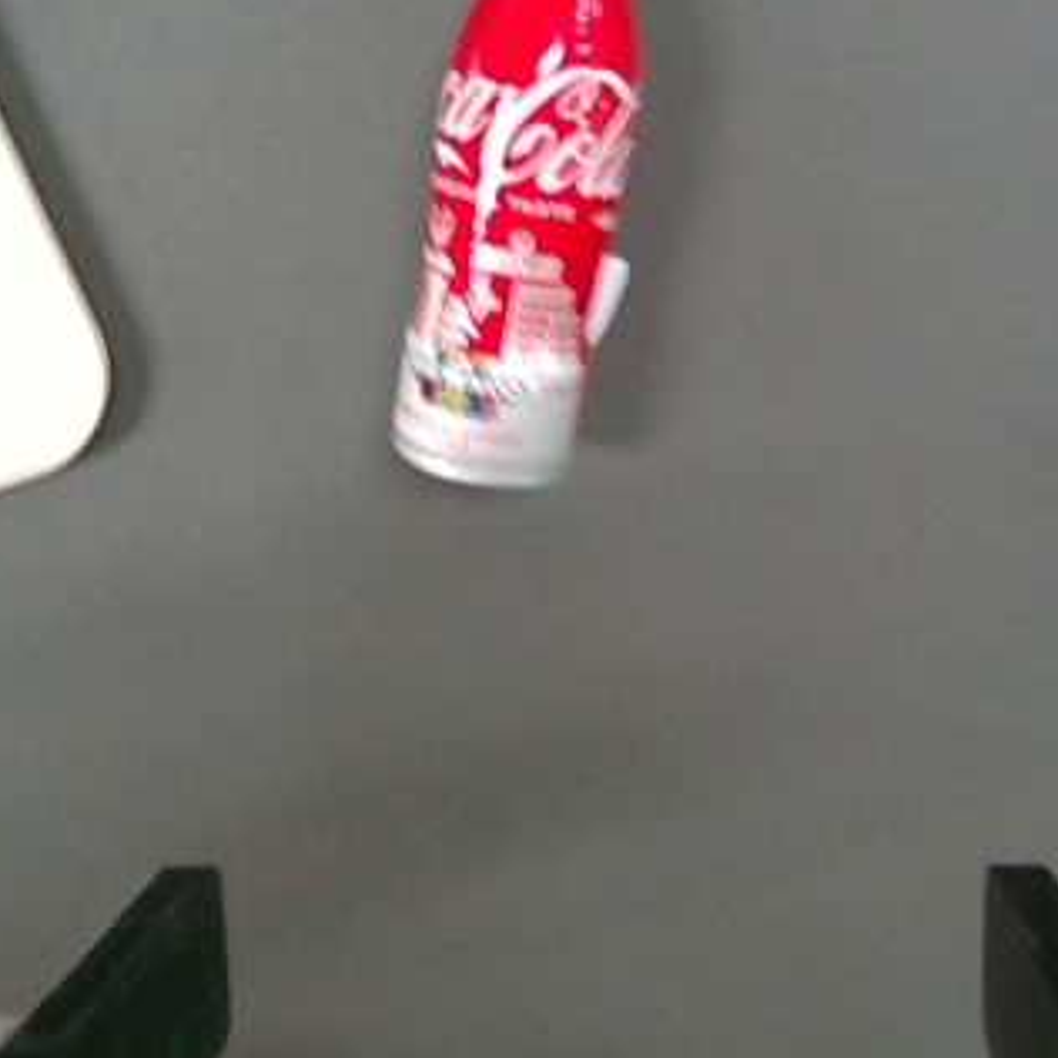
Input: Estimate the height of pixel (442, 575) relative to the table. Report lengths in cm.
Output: 0
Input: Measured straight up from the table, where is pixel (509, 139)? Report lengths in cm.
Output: 5
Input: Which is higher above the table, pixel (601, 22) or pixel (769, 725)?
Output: pixel (601, 22)
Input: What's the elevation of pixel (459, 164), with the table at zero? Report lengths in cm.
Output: 4
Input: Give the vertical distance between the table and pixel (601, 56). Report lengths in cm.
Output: 4
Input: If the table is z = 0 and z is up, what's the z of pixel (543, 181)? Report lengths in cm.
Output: 5
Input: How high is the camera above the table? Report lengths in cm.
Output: 38
